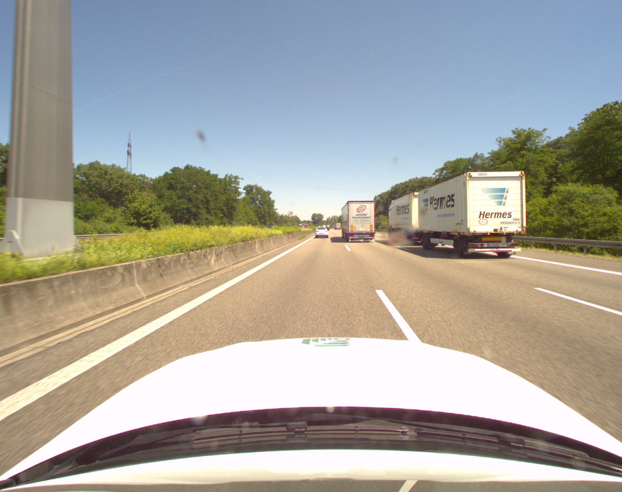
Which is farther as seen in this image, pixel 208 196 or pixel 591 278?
pixel 208 196

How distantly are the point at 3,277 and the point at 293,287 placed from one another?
5172 mm

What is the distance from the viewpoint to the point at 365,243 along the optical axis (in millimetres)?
26183

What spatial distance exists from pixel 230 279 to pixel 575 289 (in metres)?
8.82

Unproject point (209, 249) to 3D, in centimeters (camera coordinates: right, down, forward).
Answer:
(-348, 8, 1053)

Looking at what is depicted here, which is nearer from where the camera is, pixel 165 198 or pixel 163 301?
pixel 163 301

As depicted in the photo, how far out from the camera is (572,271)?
928cm

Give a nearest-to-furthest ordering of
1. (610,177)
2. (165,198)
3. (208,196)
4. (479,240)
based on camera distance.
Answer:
(479,240) → (610,177) → (165,198) → (208,196)

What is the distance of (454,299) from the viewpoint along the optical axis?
611 cm

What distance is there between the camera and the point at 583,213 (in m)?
18.5

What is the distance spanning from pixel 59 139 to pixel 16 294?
3693mm

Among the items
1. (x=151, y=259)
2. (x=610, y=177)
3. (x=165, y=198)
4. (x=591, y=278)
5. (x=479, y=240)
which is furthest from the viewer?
(x=165, y=198)

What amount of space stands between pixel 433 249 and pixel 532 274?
8.98 meters

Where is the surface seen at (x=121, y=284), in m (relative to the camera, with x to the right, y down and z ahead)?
(-3.82, 0.74, 6.31)

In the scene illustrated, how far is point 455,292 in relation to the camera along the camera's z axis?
6.67m

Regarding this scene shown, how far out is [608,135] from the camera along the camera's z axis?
3585cm

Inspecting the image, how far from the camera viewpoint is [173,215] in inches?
2278

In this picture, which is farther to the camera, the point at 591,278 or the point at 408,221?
the point at 408,221

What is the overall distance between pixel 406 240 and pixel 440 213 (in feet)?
26.5

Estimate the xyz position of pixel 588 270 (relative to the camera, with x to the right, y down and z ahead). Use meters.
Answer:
(8.84, 0.78, 9.33)

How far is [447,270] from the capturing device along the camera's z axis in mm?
9765

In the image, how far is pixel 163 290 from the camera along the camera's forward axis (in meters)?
7.36

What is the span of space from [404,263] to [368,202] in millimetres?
15567
